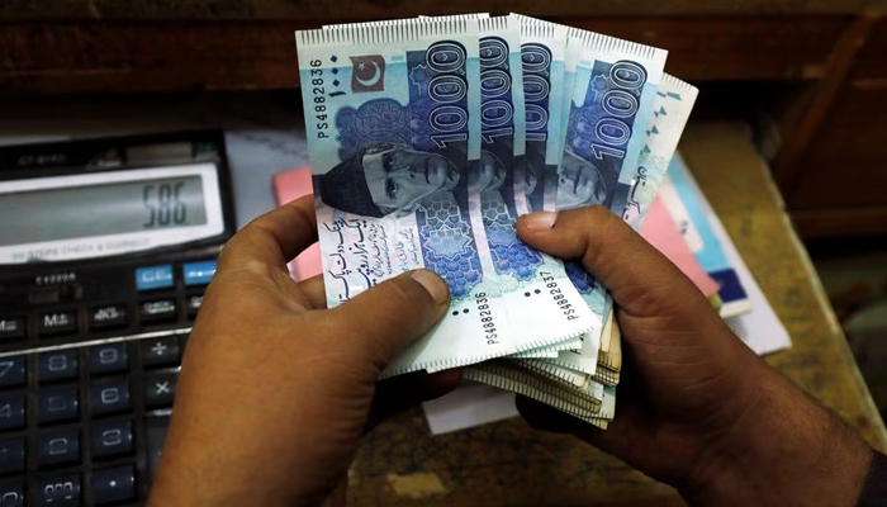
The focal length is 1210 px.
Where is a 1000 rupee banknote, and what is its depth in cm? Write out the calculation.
Location: (401, 175)
Edge pixels: (363, 25), (446, 365)
Size in the image = √((446 − 363)² + (365 − 25)²) = 350 px
Real size ≈ 14.6 cm
Distance = focal length × real size ÷ size in the image = 1210 × 14.6 ÷ 350 = 50.5 cm
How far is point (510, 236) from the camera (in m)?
0.52
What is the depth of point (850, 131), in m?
0.67
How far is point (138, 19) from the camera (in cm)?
55.4
